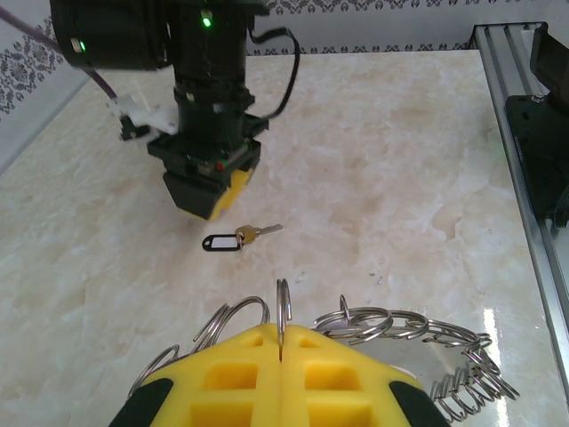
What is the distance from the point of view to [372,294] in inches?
12.98

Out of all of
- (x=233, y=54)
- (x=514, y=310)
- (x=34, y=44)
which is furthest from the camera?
(x=34, y=44)

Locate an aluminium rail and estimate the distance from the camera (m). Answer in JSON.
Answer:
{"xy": [518, 173], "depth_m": 0.392}

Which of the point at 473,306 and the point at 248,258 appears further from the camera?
the point at 248,258

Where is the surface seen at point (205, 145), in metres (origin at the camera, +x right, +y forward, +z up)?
(-0.061, 0.292, 0.059)

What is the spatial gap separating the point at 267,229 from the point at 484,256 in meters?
0.222

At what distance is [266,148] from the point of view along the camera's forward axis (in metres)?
0.481

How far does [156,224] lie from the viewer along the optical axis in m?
0.424

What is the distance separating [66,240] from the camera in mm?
429

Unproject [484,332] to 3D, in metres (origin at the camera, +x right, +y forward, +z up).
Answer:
(0.176, 0.294, -0.098)

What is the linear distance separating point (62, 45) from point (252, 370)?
0.827ft

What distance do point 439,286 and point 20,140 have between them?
0.671 meters

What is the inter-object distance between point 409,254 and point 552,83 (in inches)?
8.29

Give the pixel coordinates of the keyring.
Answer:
[418, 331]

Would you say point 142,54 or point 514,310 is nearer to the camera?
point 142,54

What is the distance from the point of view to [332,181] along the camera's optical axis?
42.5 cm

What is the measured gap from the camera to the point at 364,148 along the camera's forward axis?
0.452 meters

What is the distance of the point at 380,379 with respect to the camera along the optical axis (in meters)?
0.065

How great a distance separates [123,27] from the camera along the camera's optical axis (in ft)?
0.716
